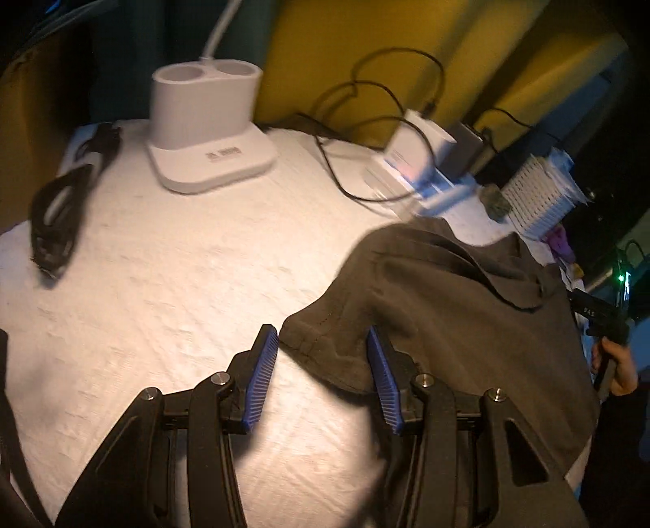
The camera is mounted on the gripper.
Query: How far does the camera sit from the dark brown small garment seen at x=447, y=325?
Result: 15.2 cm
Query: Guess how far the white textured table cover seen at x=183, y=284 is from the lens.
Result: 12.0 cm
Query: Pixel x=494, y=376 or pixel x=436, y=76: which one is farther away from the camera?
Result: Pixel x=436, y=76
